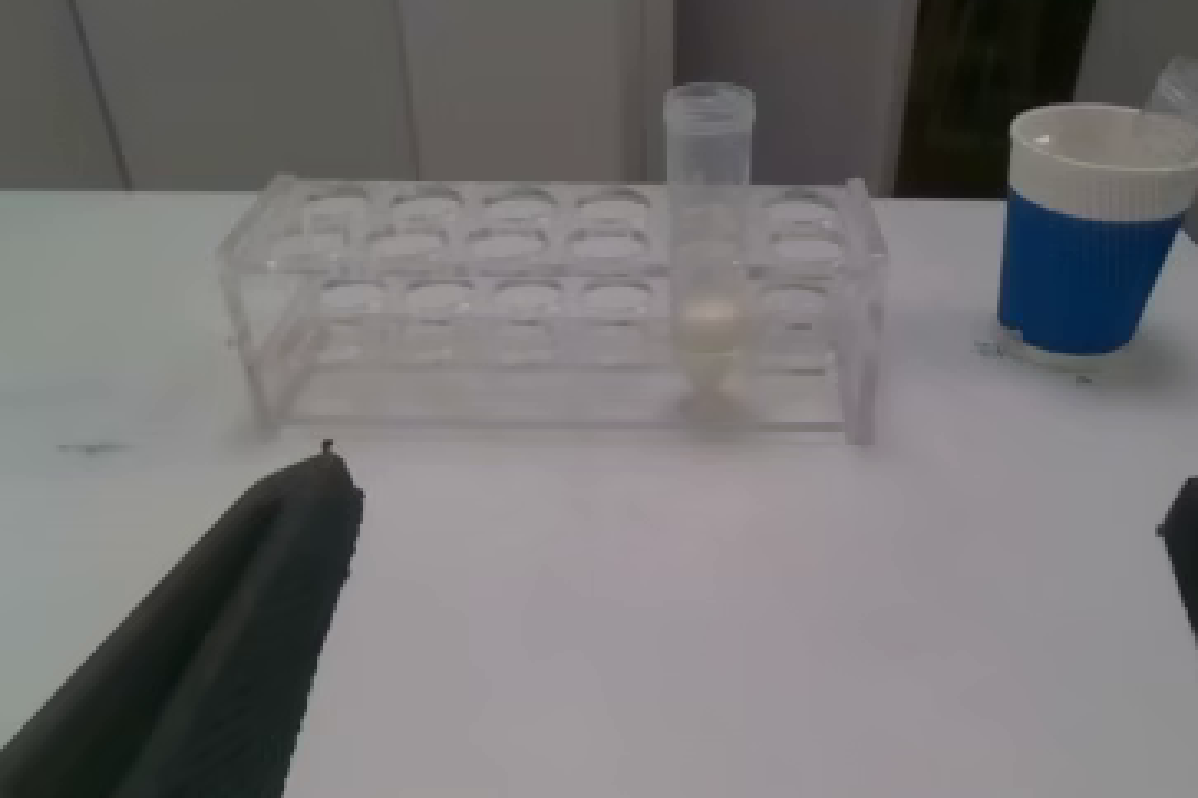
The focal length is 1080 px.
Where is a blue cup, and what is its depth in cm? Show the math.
Position in the image: (1130, 146)
Opposite edges: (1096, 356), (1114, 106)
Size in the image = sqrt((1114 - 1096)**2 + (356 - 106)**2) = 251 px
Physical size ~ 10.4 cm
Distance from the camera = focal length * physical size / size in the image = 1080 * 10.4 / 251 = 44.7 cm
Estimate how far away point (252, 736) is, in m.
0.095
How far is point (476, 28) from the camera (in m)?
1.170
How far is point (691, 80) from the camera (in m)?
1.231
